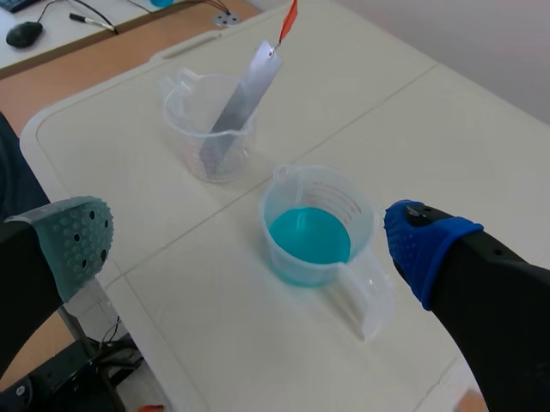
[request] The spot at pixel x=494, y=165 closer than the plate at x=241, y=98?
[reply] No
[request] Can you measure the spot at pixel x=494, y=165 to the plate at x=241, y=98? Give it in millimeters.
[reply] 317 mm or so.
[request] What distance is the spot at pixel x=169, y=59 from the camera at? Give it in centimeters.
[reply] It's roughly 48.9 cm from the lens.
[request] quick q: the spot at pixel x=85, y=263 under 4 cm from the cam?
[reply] No
